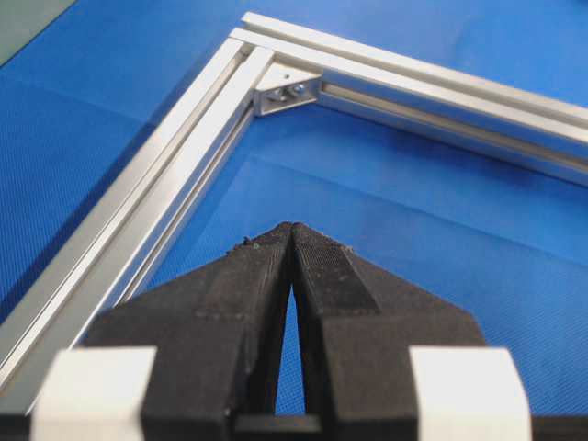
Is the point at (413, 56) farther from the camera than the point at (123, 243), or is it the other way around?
point at (413, 56)
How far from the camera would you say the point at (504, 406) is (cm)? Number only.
6.2
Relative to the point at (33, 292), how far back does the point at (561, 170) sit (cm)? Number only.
8.9
